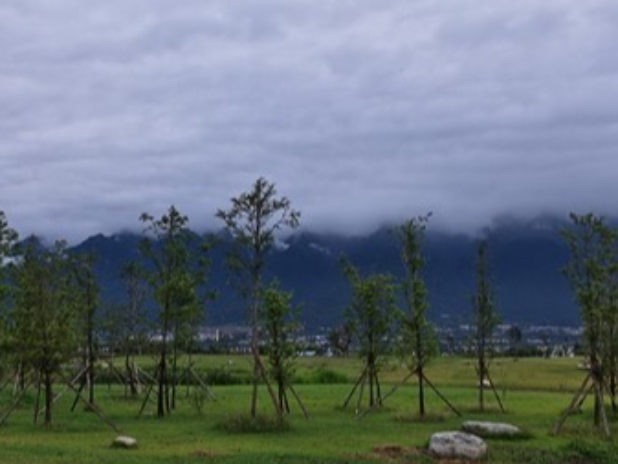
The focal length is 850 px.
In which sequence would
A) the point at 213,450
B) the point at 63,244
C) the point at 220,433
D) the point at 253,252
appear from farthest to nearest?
the point at 63,244 → the point at 253,252 → the point at 220,433 → the point at 213,450

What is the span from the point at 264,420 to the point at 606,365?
14669 millimetres

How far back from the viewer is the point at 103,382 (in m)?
68.7

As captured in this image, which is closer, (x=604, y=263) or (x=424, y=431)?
(x=424, y=431)

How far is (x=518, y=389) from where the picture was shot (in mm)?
63301

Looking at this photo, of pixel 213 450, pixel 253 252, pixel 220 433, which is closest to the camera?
pixel 213 450

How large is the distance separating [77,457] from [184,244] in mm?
18119

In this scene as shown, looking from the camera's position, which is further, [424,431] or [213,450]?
[424,431]

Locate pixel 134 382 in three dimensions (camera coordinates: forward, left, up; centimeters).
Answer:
(5180, 1074, -932)

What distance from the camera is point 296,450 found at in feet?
89.3

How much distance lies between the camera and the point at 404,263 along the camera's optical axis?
44113 mm

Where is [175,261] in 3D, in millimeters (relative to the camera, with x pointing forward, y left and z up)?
(41221, 6522, -1435)

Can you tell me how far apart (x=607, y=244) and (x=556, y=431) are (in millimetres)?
10156

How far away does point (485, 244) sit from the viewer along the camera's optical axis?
157 ft

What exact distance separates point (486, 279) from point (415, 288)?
241 inches

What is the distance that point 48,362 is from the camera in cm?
3466

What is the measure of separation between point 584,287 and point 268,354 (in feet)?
46.8

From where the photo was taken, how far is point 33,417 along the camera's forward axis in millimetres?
36958

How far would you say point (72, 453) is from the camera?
25.0 m

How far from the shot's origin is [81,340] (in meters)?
41.9

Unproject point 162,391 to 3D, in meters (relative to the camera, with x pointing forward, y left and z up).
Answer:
(40.22, 7.00, -7.64)

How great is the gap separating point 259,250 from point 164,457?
14.6m

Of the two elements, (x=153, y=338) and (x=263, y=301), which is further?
(x=153, y=338)
